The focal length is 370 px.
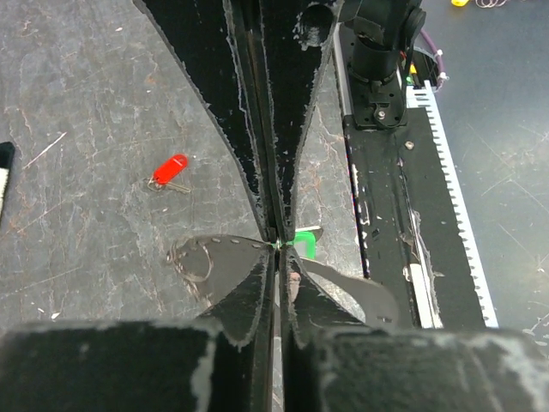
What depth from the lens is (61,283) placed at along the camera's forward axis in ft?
1.331

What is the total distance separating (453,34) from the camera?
55.9 centimetres

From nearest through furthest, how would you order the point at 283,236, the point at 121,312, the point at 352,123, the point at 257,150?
the point at 257,150
the point at 283,236
the point at 121,312
the point at 352,123

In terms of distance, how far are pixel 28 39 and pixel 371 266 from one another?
0.608 metres

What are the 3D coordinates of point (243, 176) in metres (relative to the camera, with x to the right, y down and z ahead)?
(-0.009, -0.009, 0.113)

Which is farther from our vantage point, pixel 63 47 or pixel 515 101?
pixel 63 47

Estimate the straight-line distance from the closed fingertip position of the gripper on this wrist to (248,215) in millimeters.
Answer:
290

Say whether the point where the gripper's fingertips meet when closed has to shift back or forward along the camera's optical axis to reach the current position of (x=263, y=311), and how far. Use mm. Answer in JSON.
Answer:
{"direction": "back", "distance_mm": 63}

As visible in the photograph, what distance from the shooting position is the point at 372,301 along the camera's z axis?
1.261ft

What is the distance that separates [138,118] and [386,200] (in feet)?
1.120

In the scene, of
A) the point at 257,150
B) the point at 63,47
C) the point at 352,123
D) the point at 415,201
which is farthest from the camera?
the point at 63,47

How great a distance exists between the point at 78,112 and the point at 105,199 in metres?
0.148

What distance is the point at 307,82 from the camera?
0.090 meters

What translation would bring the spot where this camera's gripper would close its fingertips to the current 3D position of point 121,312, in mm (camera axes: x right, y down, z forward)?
(-162, 93, 242)

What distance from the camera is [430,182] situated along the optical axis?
447 mm

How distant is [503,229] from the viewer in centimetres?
41.9

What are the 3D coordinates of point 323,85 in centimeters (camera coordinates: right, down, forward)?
(7.0, -17.0, 52.3)

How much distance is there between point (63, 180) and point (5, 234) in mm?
87

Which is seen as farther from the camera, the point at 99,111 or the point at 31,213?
the point at 99,111

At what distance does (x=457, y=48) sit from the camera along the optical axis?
54.7 centimetres

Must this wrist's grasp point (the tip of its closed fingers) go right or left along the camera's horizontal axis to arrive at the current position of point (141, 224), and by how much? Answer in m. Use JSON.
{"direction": "left", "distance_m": 0.156}

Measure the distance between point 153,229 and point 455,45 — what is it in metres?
0.507

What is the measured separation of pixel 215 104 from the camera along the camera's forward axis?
0.094m

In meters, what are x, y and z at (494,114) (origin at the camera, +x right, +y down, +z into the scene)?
(0.297, -0.123, 0.491)

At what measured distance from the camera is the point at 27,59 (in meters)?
0.555

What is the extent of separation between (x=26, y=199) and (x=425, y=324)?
48.0 cm

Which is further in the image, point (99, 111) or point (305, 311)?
point (99, 111)
